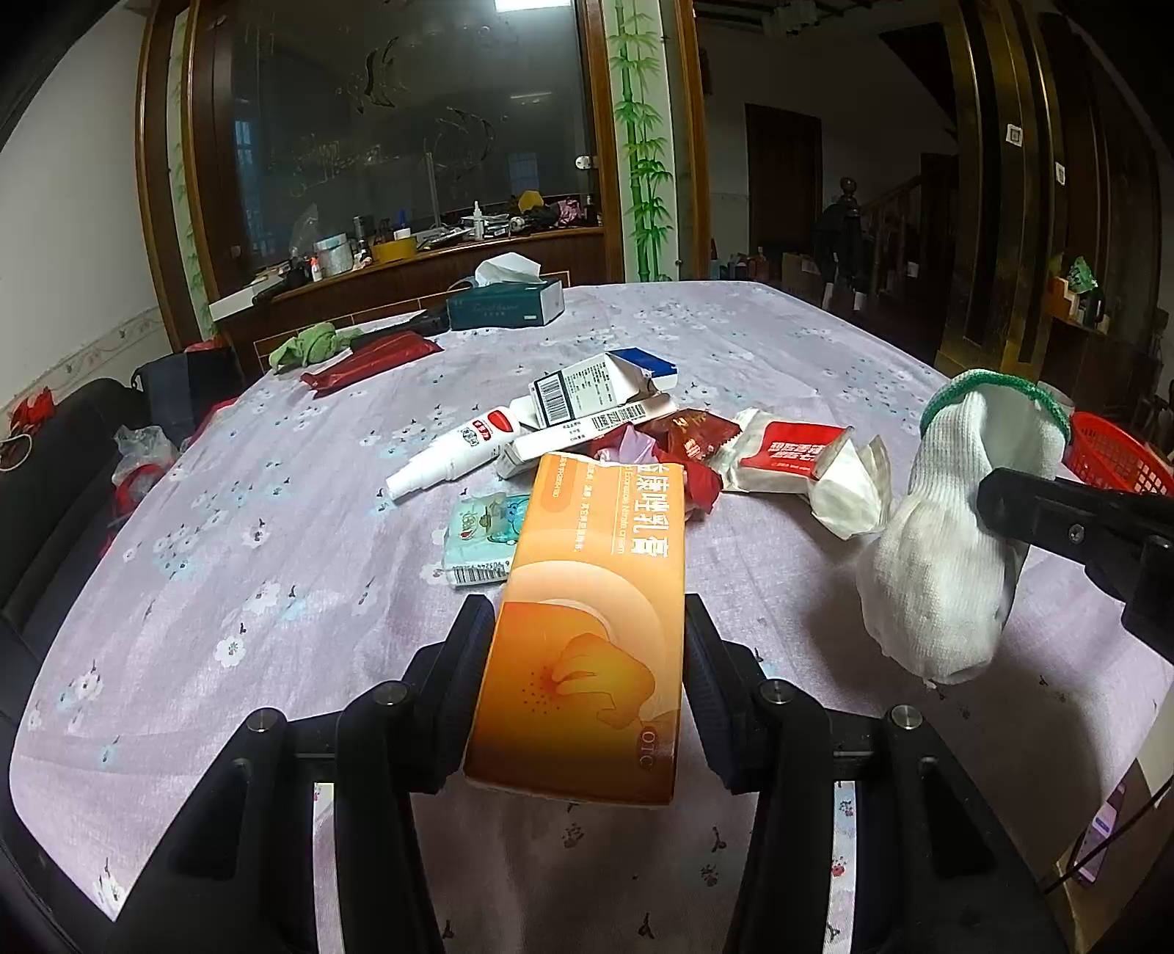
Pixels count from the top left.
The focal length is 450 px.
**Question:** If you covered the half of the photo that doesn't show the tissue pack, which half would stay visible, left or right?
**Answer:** right

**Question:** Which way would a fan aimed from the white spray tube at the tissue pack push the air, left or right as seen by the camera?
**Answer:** right

